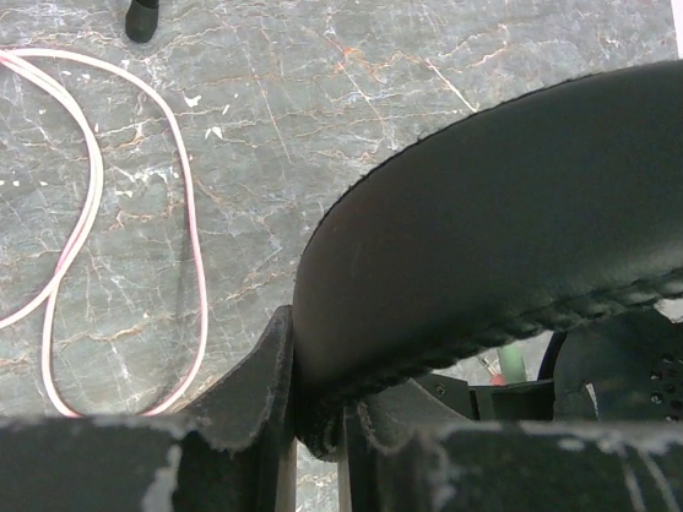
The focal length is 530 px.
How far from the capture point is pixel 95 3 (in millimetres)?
320

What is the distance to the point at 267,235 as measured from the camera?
14.25 inches

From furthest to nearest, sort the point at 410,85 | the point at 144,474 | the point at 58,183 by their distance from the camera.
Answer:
the point at 410,85 → the point at 58,183 → the point at 144,474

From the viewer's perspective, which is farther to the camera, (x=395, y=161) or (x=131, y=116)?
(x=131, y=116)

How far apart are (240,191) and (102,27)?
0.431ft

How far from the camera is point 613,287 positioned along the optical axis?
0.203 feet

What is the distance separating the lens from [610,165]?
2.58 inches

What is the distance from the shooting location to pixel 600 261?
6.2 centimetres

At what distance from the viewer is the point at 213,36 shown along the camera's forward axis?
35.7 cm

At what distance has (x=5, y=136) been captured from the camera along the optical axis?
0.289 m

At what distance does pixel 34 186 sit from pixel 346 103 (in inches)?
8.79

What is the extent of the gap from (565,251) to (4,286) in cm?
30.4

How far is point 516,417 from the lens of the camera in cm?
18.1

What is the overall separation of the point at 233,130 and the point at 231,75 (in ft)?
0.128

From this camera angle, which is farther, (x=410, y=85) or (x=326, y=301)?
(x=410, y=85)

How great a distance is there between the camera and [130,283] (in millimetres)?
314

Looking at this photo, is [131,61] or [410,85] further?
[410,85]

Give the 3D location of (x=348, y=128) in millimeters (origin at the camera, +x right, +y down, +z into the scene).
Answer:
(5, -97, 403)

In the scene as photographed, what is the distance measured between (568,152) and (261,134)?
31.8 cm

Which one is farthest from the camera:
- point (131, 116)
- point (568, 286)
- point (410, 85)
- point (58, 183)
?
point (410, 85)

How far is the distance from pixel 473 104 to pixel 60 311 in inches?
14.47

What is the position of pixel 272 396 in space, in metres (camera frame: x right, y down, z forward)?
(-0.011, 0.023, 0.086)

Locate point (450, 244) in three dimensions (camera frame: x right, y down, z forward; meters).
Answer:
(0.015, -0.002, 0.073)
